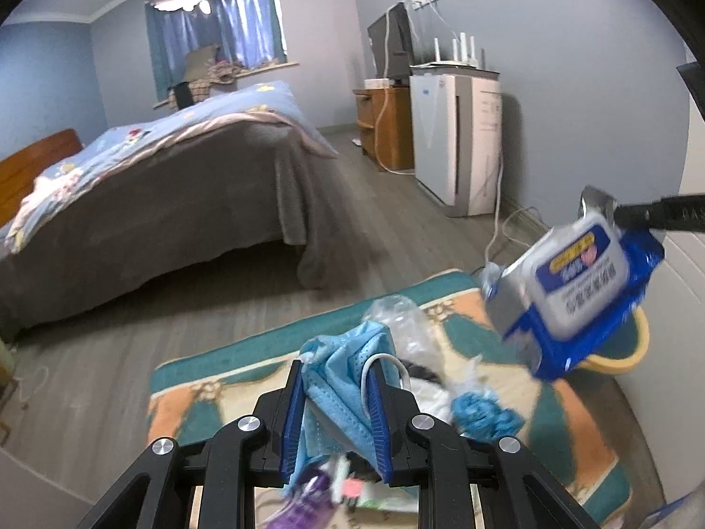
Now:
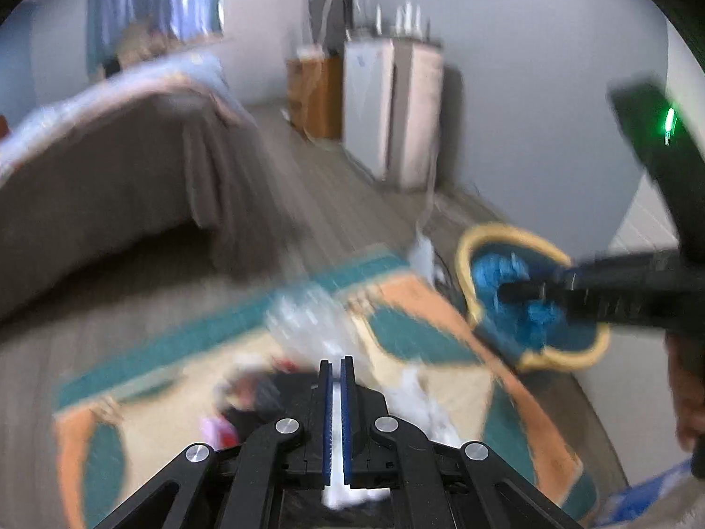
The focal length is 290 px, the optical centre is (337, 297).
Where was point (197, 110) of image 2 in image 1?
[284, 138]
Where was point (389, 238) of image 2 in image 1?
[461, 262]
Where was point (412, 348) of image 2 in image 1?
[477, 348]
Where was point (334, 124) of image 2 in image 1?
[404, 151]
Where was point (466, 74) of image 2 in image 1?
[523, 103]
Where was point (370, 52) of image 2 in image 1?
[433, 81]
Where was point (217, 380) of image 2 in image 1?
hidden
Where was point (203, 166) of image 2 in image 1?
[292, 190]
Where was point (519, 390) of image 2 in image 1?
[565, 387]
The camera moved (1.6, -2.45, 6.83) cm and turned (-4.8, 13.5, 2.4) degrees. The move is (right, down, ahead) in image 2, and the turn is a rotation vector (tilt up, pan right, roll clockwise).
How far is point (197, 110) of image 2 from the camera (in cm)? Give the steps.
Match in image 1: (284, 138)
Lens distortion: too large to triangulate
Estimated depth ≈ 46.6 cm
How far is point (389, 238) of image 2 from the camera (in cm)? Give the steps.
Match in image 1: (461, 262)
Lens distortion: too large to triangulate
Estimated depth ≈ 82.7 cm
